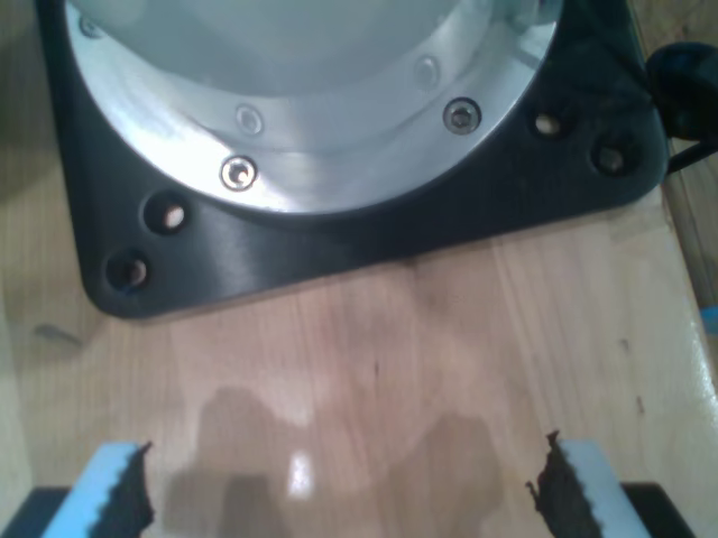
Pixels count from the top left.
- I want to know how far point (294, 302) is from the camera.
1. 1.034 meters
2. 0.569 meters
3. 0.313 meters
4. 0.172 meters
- 4.
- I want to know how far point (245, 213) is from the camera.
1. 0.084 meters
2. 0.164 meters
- 2.
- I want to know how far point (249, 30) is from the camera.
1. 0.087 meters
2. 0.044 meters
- 1.
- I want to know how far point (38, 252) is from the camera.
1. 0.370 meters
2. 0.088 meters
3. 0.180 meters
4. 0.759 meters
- 3.
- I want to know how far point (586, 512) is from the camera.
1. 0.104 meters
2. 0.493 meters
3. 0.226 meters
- 1.
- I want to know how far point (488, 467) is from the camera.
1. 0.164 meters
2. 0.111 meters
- 1.
